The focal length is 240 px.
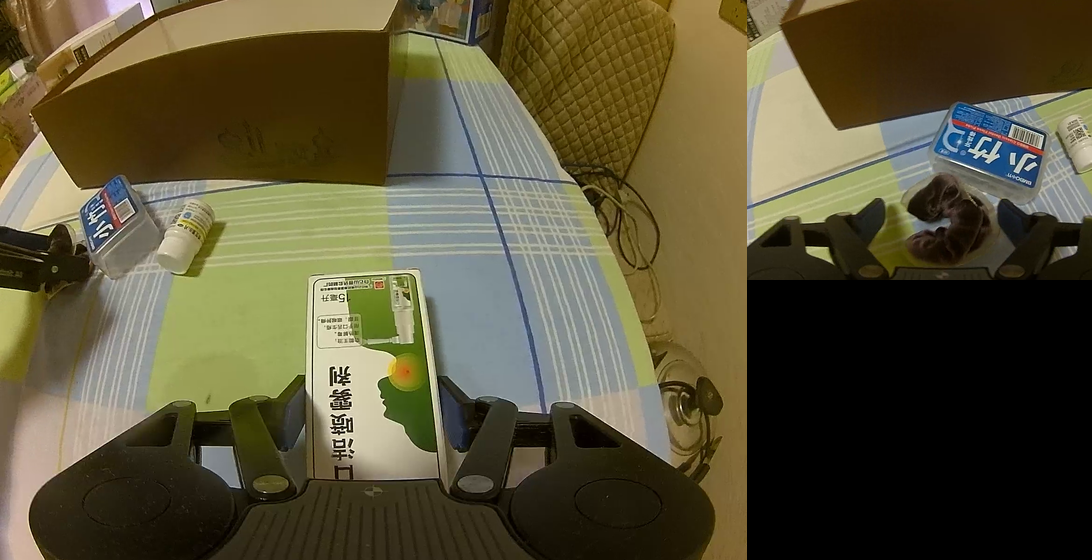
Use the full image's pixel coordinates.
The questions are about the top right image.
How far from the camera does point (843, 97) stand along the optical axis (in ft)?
0.599

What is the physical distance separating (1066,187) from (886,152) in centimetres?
15.7

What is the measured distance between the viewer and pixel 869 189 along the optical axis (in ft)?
0.613

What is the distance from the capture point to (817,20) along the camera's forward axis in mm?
121

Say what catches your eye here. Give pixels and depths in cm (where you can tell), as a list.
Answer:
- checked desk (787, 139): 21.9 cm
- dark velvet hair tie (952, 219)

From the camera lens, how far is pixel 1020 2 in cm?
12.9

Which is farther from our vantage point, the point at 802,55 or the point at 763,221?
the point at 763,221

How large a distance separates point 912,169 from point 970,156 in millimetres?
53

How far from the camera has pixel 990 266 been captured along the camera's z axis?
0.478 feet

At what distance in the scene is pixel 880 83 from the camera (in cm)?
17.7

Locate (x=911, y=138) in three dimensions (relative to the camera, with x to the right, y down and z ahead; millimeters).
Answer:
(-7, -1, 207)

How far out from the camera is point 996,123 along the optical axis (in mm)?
172

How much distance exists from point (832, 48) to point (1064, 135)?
0.193 metres

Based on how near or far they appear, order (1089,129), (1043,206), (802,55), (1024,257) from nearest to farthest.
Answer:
(1024,257), (802,55), (1043,206), (1089,129)

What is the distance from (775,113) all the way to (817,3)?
0.129 metres

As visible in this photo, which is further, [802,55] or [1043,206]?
[1043,206]

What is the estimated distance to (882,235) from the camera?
0.549 feet

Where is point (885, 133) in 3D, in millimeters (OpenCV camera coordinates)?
(-30, -6, 212)
